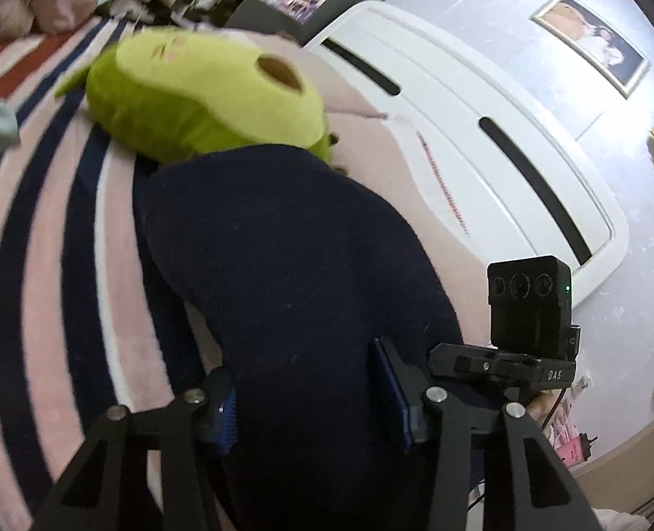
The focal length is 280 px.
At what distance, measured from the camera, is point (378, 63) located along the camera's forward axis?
874mm

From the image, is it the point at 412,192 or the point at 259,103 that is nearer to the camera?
the point at 259,103

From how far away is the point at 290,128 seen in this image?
283 millimetres

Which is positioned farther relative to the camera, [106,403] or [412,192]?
[412,192]

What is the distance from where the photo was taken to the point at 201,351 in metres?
0.197

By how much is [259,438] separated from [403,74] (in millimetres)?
1114

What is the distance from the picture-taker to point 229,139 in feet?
0.826

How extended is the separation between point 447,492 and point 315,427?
0.058 meters

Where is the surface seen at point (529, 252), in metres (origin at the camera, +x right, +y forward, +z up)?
(0.587, 0.649, 0.041)

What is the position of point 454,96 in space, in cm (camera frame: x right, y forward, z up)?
(43.5, 74.0, 56.8)

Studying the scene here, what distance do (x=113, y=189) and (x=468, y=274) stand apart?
0.585 m

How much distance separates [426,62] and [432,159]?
1.372ft

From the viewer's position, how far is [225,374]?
8.9 cm

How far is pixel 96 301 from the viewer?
0.512ft

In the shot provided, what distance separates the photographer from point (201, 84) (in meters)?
0.225

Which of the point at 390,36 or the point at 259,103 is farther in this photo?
the point at 390,36

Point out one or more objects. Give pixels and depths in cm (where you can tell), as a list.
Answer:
- dark navy fleece garment (297, 281)
- green avocado-shaped plush toy (207, 99): 23.1 cm

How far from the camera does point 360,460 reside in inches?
3.37
